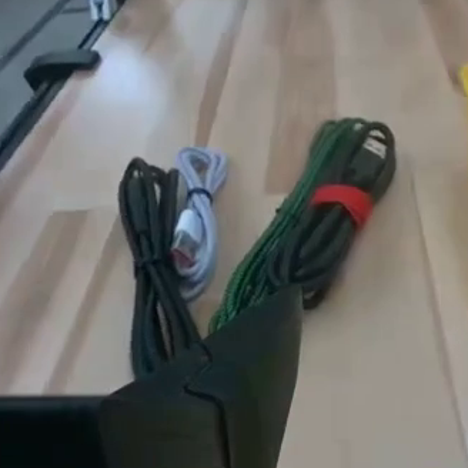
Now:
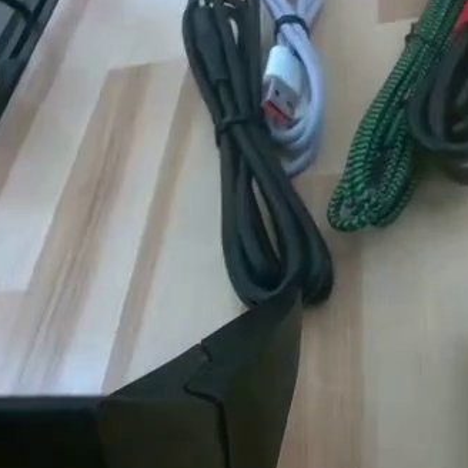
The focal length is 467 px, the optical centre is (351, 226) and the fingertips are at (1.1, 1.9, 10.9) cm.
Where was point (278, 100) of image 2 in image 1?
[183, 248]
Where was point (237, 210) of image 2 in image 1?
[142, 326]
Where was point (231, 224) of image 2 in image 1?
[137, 336]
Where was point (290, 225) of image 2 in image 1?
[180, 335]
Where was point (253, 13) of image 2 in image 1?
[173, 184]
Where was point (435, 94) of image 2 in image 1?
[286, 250]
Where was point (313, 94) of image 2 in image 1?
[208, 245]
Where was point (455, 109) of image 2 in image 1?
[298, 260]
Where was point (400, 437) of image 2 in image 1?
out of view
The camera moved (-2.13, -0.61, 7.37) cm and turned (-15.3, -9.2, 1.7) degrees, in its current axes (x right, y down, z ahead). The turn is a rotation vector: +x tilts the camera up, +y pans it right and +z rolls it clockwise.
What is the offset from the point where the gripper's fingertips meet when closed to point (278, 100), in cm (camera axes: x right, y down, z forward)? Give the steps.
Match in image 1: (183, 248)
Lens distortion: small
With the camera's turn undone = (183, 248) rotated by (15.3, 9.2, -1.7) degrees = (260, 127)
Parallax in y = 127 − 100 = 27 px
Pixels from centre = 127 − 226 = -99 px
Depth = (focal length × move down − pixels from centre × move ahead) ÷ parallax = (467 × (-0.61) − (-99) × 7.37) ÷ 27 = (-284.87 − (-729.63)) ÷ 27 = 444.76 ÷ 27 = 16.5 cm
Right of the camera = (x − centre x) × depth ÷ focal length = (278 − 351) × 16.5 ÷ 467 = -2.6 cm
Down from the camera = (y − centre y) × depth ÷ focal length = (100 − 226) × 16.5 ÷ 467 = -4.5 cm
Offset = (right, down, depth) − fingertips = (-2.6, -4.5, 16.5) − (1.1, 1.9, 10.9) = (-3.7, -6.4, 5.6) cm
Is that point where the fingertips would close? no
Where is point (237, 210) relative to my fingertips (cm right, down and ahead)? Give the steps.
Match in image 1: (142, 326)
Lens distortion: small
With the camera's turn undone = (142, 326) rotated by (15.3, 9.2, -1.7) degrees = (231, 202)
Parallax in y = 202 − 210 = -8 px, too small to triangulate
Depth ≈ 14.6 cm
Right of the camera = (x − centre x) × depth ÷ focal length = (237 − 351) × 14.6 ÷ 467 = -3.6 cm
Down from the camera = (y − centre y) × depth ÷ focal length = (210 − 226) × 14.6 ÷ 467 = -0.5 cm
Offset = (right, down, depth) − fingertips = (-3.6, -0.5, 14.6) − (1.1, 1.9, 10.9) = (-4.7, -2.4, 3.7) cm
Is that point where the fingertips would close? no
